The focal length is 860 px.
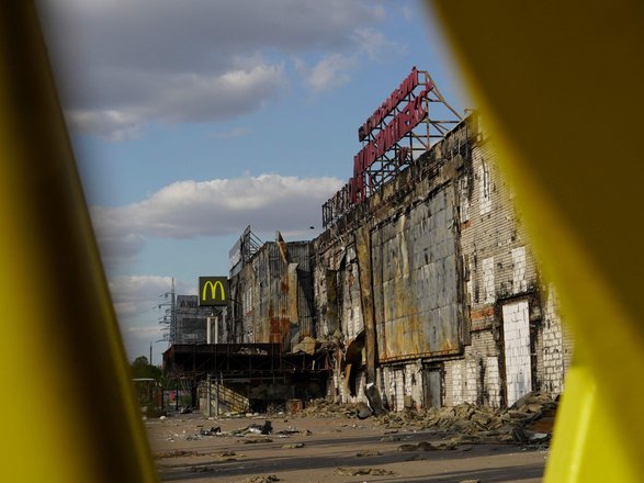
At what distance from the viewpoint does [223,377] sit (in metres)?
33.2

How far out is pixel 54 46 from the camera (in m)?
0.77

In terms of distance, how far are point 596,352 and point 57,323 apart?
1.66 ft

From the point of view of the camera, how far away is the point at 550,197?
2.65ft

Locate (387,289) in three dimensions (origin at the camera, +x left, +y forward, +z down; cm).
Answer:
(-203, 2650, 147)

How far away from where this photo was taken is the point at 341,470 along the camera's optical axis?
12.1 m

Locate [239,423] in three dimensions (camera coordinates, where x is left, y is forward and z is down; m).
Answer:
(2.68, 27.88, 5.90)

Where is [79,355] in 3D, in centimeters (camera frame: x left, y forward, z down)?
(20, 72, 10)

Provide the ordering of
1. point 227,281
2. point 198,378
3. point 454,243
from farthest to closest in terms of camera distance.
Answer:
1. point 227,281
2. point 198,378
3. point 454,243

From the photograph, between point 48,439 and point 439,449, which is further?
point 439,449

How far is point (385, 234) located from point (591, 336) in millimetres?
25755

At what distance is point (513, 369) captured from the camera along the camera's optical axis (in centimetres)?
1822

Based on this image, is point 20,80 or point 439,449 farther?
point 439,449

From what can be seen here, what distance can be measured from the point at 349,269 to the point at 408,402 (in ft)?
25.9

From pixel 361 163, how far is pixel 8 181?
3092cm

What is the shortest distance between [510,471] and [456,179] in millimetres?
10501

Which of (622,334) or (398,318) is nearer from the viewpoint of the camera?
(622,334)

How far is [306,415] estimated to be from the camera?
105 ft

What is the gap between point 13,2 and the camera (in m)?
0.75

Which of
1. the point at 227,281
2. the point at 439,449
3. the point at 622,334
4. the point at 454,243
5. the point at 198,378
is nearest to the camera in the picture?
the point at 622,334

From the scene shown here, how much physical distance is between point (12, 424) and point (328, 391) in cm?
3377

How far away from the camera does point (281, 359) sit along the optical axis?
34.6 m

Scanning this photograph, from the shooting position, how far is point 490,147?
2.62ft
